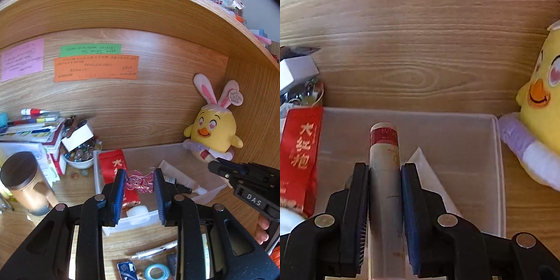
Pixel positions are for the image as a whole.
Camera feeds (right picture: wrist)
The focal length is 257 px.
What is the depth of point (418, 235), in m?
0.074
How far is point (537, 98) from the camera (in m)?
0.214
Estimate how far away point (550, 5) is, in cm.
24.6
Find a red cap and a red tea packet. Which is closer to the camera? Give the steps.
Red cap: at (384, 135), depth ≈ 13.3 cm
Red tea packet: at (296, 161), depth ≈ 27.2 cm
Comparison: 13.3 < 27.2
Answer: red cap
